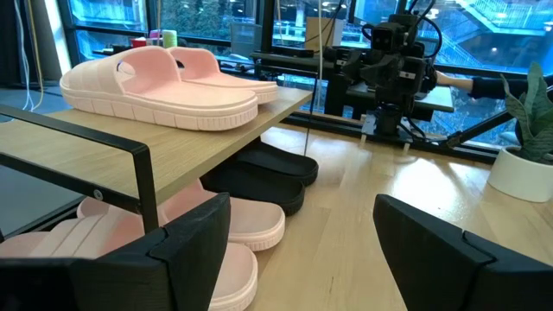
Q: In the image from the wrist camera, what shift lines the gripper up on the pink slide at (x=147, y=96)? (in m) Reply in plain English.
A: 0.146 meters left and 0.018 meters up, roughly.
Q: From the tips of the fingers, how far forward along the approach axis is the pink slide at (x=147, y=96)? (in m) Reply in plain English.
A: 0.192 meters forward.
